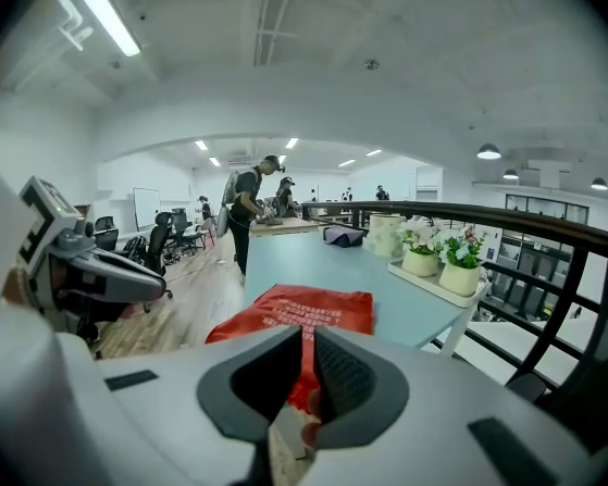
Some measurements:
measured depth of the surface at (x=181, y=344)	102 cm
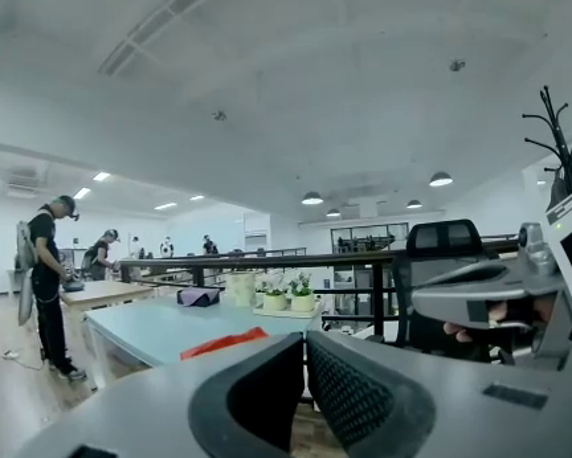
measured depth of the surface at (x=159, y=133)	251 cm
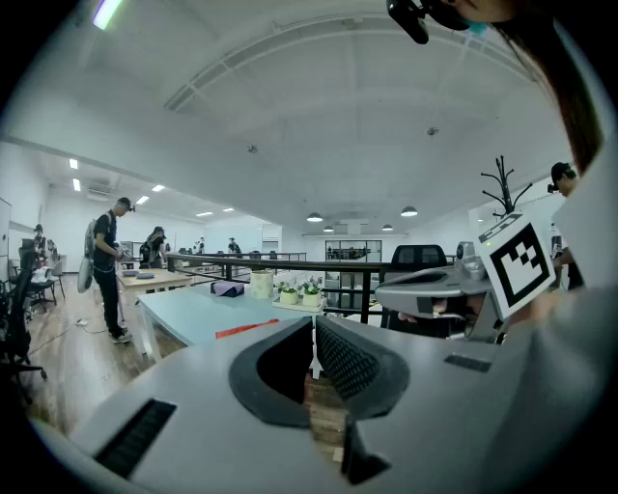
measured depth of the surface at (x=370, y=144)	268 cm
